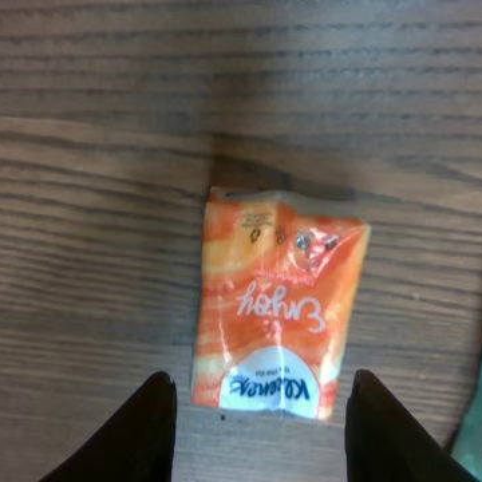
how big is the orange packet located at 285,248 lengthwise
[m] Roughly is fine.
about 0.07 metres

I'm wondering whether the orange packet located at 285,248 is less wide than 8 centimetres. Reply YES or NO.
YES

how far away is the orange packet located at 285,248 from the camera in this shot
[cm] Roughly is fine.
about 13 centimetres

